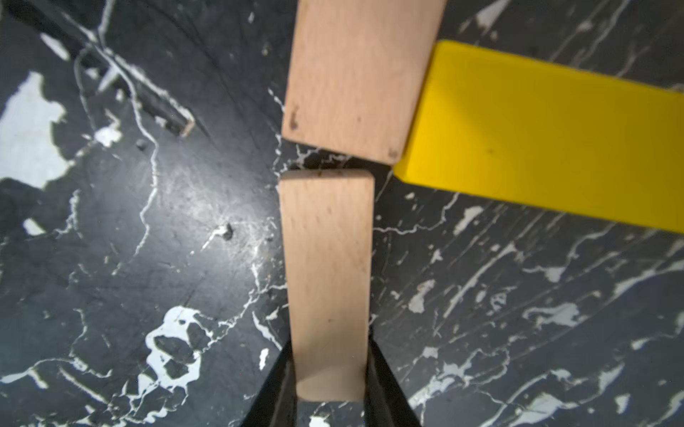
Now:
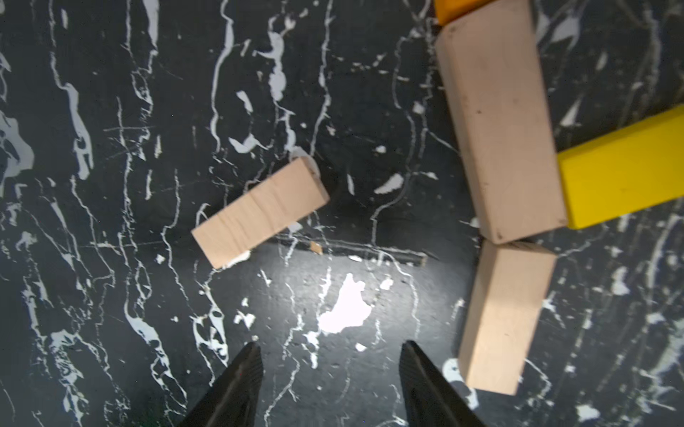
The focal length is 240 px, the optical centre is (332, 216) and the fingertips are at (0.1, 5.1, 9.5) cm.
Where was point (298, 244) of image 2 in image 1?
out of view
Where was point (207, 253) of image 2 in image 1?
out of view
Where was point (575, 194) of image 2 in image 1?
[428, 116]
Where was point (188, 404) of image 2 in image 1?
out of view
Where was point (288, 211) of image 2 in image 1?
out of view
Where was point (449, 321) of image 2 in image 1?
[196, 251]
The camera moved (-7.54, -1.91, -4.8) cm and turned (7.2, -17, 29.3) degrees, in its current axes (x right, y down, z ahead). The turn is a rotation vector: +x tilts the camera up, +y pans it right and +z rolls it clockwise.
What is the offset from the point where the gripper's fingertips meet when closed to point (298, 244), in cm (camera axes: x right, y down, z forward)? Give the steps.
In image 1: out of view, so can't triangulate
Depth by eye ~ 14.0 cm
Right of the camera = (x - centre x) * depth / focal length = (298 - 332) * 14.0 / 240 = -2.0 cm
Down from the camera = (y - centre y) * depth / focal length = (244 - 216) * 14.0 / 240 = 1.6 cm
From the fingertips = (right, down, depth) - fingertips = (-2.0, 1.6, 14.0) - (0.1, 5.1, 9.5) = (-2.1, -3.5, 4.5) cm
Between the fingers? no
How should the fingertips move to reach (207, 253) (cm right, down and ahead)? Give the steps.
In image 1: out of view, so can't triangulate
Depth by eye ~ 13.3 cm
Right of the camera ~ -6.9 cm
Down from the camera ~ 1.9 cm
From the fingertips = (right, down, depth) - fingertips = (-6.9, 1.9, 13.3) - (0.1, 5.1, 9.5) = (-7.0, -3.2, 3.8) cm
Between the fingers? no
